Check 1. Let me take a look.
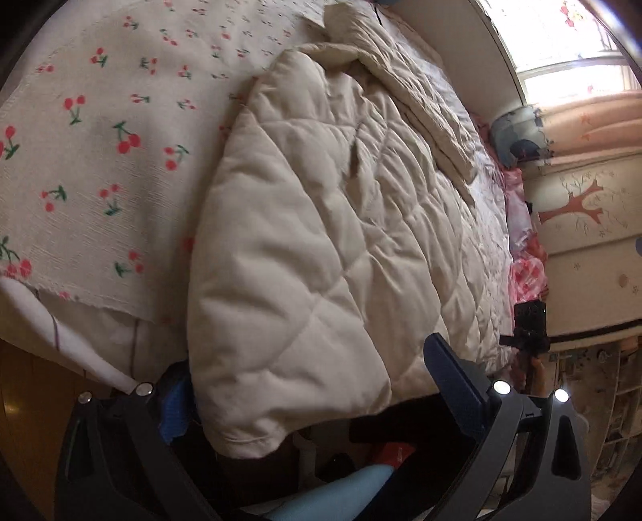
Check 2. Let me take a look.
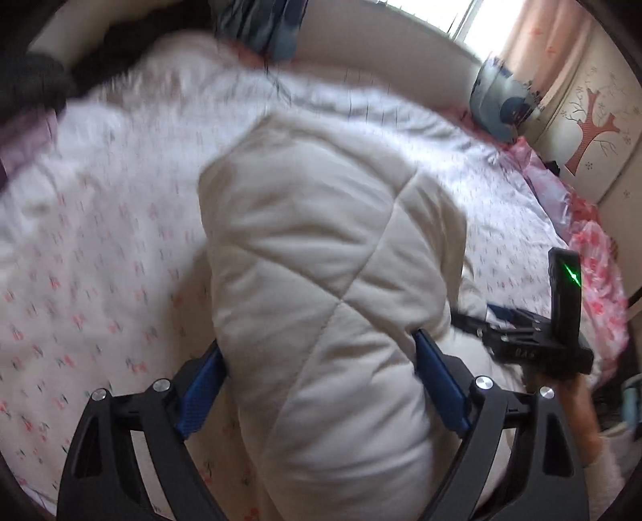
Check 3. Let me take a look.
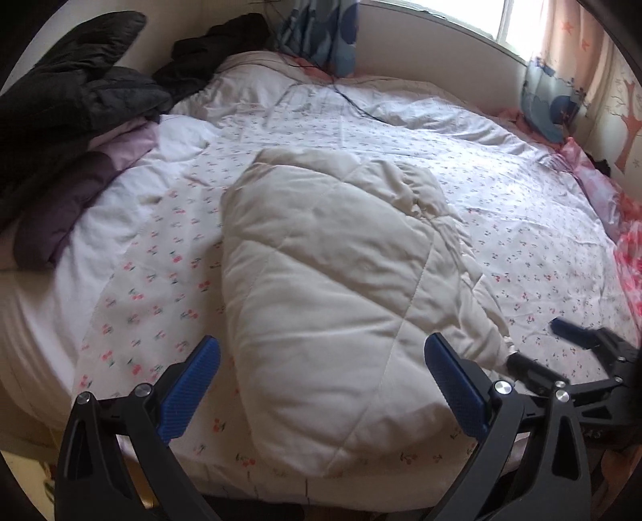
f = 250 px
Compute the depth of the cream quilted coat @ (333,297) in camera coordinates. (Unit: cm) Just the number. 15.2
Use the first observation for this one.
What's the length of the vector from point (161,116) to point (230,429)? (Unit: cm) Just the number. 14.0
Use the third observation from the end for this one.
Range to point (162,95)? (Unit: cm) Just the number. 8.3
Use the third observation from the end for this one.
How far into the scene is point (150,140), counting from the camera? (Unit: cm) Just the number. 8.2
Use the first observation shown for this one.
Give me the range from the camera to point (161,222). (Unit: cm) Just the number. 9.3
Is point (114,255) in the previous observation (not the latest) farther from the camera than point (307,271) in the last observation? yep
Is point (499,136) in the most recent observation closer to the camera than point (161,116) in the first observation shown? nope
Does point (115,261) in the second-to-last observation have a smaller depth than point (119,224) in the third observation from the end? nope
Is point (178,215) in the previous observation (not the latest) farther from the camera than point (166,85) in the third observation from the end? yep
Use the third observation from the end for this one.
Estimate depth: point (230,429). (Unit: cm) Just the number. 6.7
